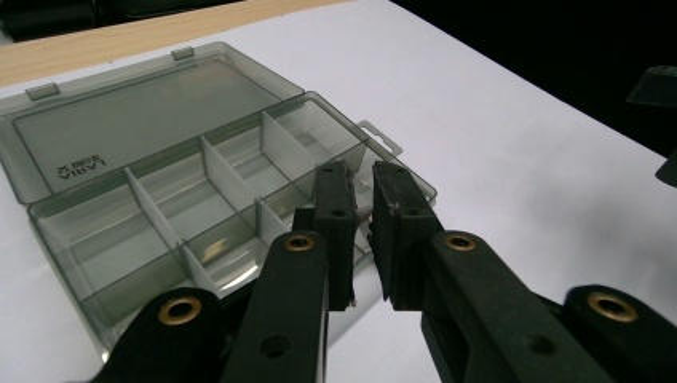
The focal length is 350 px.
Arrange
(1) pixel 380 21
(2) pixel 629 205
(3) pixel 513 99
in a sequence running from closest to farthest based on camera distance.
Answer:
(2) pixel 629 205 → (3) pixel 513 99 → (1) pixel 380 21

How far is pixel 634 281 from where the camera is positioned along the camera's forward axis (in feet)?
0.886

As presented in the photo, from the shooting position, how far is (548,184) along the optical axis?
32.4 centimetres

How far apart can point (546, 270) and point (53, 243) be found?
318 mm

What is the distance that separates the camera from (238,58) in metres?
0.334

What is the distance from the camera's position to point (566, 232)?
29.0cm

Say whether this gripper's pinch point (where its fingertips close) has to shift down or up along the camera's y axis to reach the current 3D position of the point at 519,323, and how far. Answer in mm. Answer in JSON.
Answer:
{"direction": "down", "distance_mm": 25}

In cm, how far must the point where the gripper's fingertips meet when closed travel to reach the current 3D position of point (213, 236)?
11.6

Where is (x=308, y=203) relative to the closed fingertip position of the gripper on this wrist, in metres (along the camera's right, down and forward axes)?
(-0.026, 0.013, 0.148)

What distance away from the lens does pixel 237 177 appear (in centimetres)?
20.9

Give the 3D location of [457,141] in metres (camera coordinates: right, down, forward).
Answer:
(0.116, -0.050, 0.339)

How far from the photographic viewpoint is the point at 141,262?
0.206 metres

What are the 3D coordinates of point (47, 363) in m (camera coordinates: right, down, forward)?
(-0.143, 0.084, 0.169)

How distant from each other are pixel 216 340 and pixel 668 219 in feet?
1.397

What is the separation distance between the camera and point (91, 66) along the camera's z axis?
32.8cm

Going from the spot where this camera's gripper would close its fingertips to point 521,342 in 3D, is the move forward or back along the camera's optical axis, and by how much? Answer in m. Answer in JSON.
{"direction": "back", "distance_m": 0.058}

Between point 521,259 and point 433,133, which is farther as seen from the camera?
point 433,133

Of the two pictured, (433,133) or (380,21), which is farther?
(380,21)

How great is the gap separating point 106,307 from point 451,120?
32.6 centimetres

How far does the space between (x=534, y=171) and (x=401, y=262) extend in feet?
1.019

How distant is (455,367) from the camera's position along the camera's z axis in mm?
67

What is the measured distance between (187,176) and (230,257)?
7.1 centimetres

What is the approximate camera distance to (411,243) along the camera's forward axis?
0.076 m

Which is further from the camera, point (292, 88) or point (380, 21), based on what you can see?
point (380, 21)

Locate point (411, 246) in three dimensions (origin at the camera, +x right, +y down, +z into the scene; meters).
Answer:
(0.016, 0.012, 0.076)

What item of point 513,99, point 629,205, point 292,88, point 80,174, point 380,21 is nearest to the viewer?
point 80,174

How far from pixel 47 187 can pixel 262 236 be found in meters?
0.135
